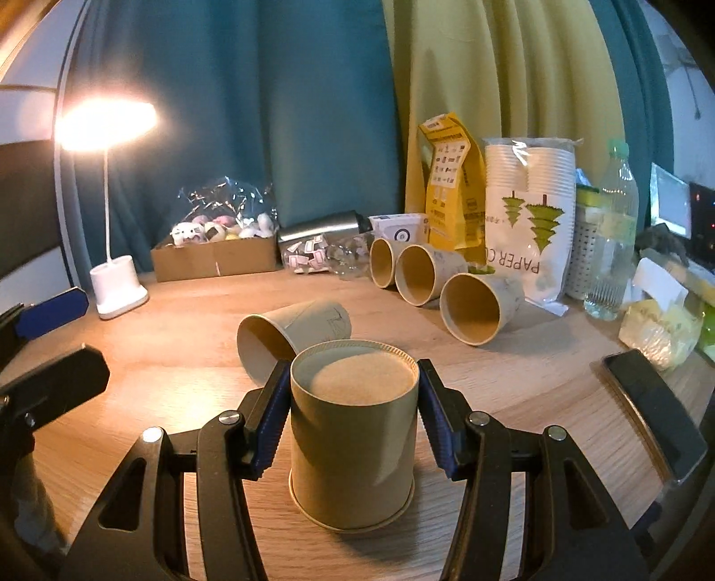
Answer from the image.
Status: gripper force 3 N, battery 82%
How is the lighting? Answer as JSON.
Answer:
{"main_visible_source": "desk lamp on the left", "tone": "warm", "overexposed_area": "lamp head"}
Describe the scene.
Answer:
A two-jawed black gripper is at an upside-down brown paper cup on a wooden desk, with more cups lying on their sides behind it. A lit lamp, a cardboard box of small plush-like items, a pack of paper cups, a yellow bag, a clear bottle and a phone are also on the desk. Blue and yellow curtains hang at the back.
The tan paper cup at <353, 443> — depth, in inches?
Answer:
3.5
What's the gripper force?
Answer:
3 N
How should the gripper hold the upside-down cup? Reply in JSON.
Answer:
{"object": "upside-down paper cup", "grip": "opposite sides", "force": "gentle", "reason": "paper can crush easily"}
